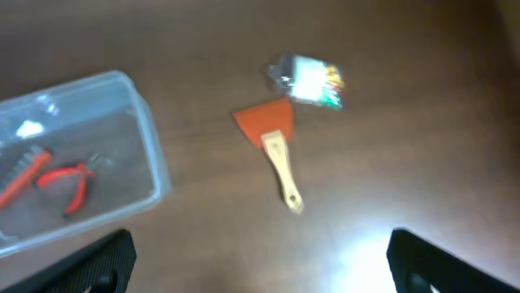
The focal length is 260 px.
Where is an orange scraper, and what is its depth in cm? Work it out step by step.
Pixel: (264, 121)
Edges: (260, 105), (293, 211)
Size in pixels = sqrt((293 - 260)^2 + (211 - 105)^2) = 111 px
Actual size: about 18.5 cm
Distance from the camera = focal length * actual size / size in pixels = 260 * 18.5 / 111 = 43.3 cm
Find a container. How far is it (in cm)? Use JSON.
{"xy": [84, 118], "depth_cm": 43.6}
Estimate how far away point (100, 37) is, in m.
0.470
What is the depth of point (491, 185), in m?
0.453
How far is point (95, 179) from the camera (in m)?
0.430
